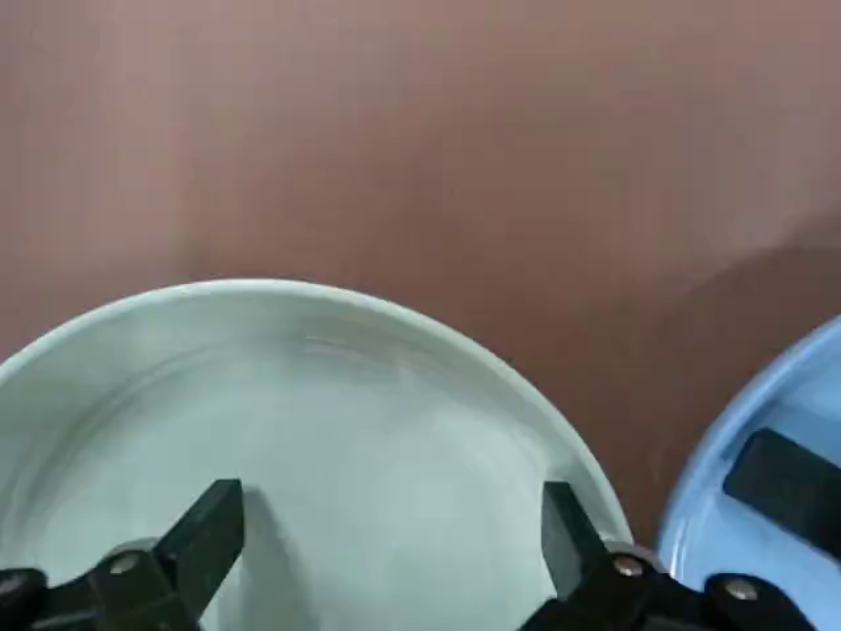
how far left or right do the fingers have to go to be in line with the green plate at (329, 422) 1.8 cm left
